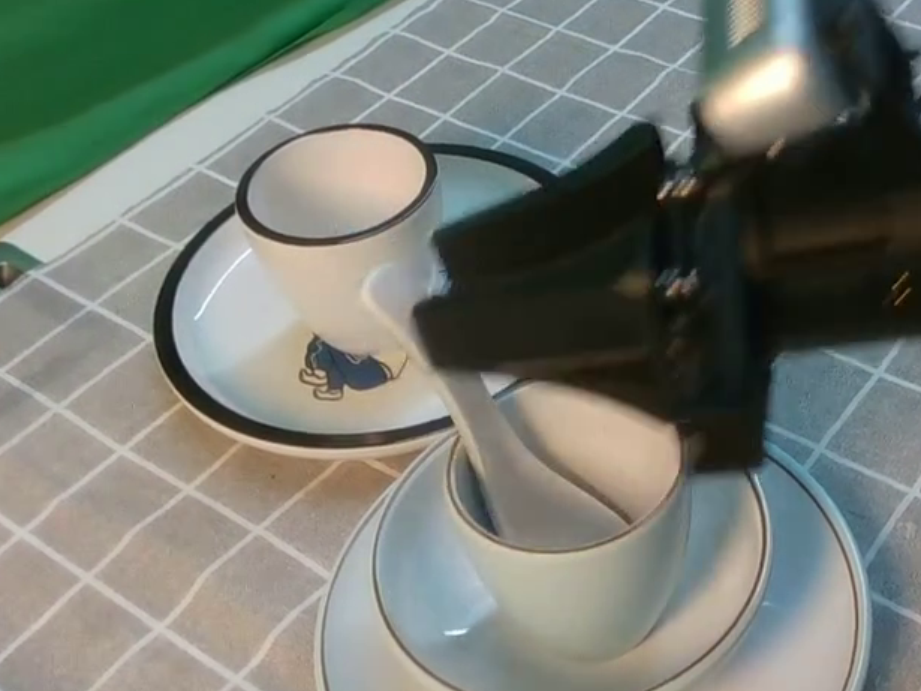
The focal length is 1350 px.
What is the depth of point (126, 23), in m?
0.679
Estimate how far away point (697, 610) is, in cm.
42.7
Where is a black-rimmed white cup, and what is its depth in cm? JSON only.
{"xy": [339, 204], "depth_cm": 54.1}
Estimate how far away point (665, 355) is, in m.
0.324
